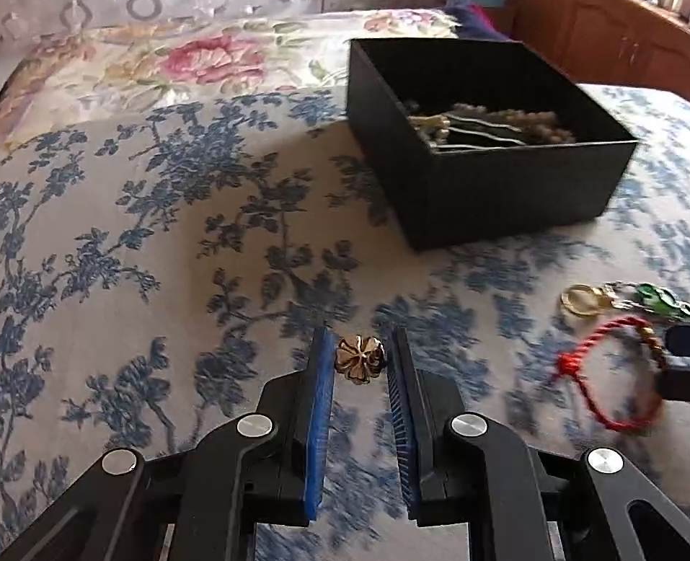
> I want the depth gap: how far behind the surface at (304, 514) is the surface at (407, 275)?
(a) 5.1 inches (b) 2.9 inches
(a)
> From where this photo was taken, how far away is the gold flower ornament at (360, 358)?
(a) 18.2 inches (b) 4.8 inches (c) 2.5 inches (d) 9.3 inches
(b)
> depth check: the surface at (41, 347) beyond the floral bed at (89, 245)?
(a) Yes (b) No
(b)
> How much more distant from the viewpoint is the surface at (39, 9) than the surface at (323, 290)?
(a) 82.4 inches (b) 45.6 inches (c) 148.8 inches
(b)
> What's the depth to the surface at (507, 24)?
(a) 120.9 inches (b) 64.0 inches (c) 33.9 inches
(b)
> what is distance of the surface at (156, 94) to the camera
(a) 150.6 inches (b) 33.4 inches (c) 70.9 inches
(b)
> Find the real distance, not the image one, between the floral bed at (89, 245) and the surface at (407, 275).
(a) 6.3 inches (b) 3.2 inches (c) 24.1 inches (d) 12.3 inches
(a)
